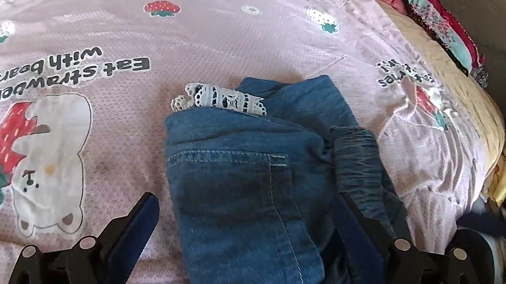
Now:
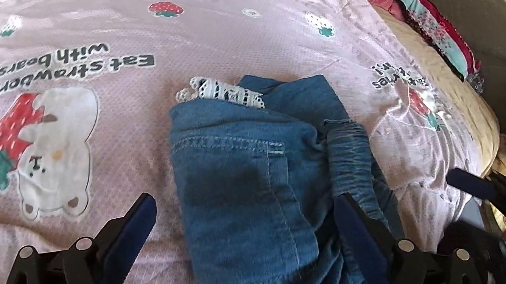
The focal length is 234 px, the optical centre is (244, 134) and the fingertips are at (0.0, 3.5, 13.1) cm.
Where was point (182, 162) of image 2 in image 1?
[178, 178]
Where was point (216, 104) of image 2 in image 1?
[214, 113]
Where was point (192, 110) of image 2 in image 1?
[187, 120]
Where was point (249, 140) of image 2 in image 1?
[249, 153]
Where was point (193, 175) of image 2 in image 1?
[190, 193]
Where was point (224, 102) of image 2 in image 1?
[222, 110]
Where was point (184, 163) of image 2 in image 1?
[180, 179]
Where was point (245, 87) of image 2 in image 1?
[245, 91]
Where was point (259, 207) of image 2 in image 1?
[261, 226]
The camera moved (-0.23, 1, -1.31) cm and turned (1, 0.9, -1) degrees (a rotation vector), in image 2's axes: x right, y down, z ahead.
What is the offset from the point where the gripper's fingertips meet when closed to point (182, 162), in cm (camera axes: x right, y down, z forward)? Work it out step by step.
Same point in image 1: (178, 178)
Lens distortion: too large to triangulate
Depth ≈ 14.4 cm
Right of the camera = (x − centre x) × depth / focal length = (182 − 244) × 14.4 / 234 = -3.8 cm
Down from the camera = (y − centre y) × depth / focal length = (162 − 134) × 14.4 / 234 = 1.7 cm
Offset = (right, down, depth) − fingertips = (-3.8, 1.7, 14.4) − (0.0, 3.5, 13.1) = (-3.8, -1.8, 1.3) cm
Between the fingers? no
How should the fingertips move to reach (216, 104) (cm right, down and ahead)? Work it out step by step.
Same point in image 1: (214, 113)
Lens distortion: small
Without the rotation = (214, 113) rotated by (-1, -0.9, 1) degrees = (211, 117)
Disparity in y = 117 − 104 = 13 px
Pixels from centre = 117 − 134 = -17 px
Depth = (focal length × move down − pixels from centre × move ahead) / disparity = (234 × 1 − (-17) × (-1.31)) / 13 = (234 − 22.27) / 13 = 211.73 / 13 = 16.3 cm
Right of the camera = (x − centre x) × depth / focal length = (216 − 244) × 16.3 / 234 = -2.0 cm
Down from the camera = (y − centre y) × depth / focal length = (104 − 134) × 16.3 / 234 = -2.1 cm
Offset = (right, down, depth) − fingertips = (-2.0, -2.1, 16.3) − (0.0, 3.5, 13.1) = (-2.0, -5.6, 3.2) cm
Between the fingers? no
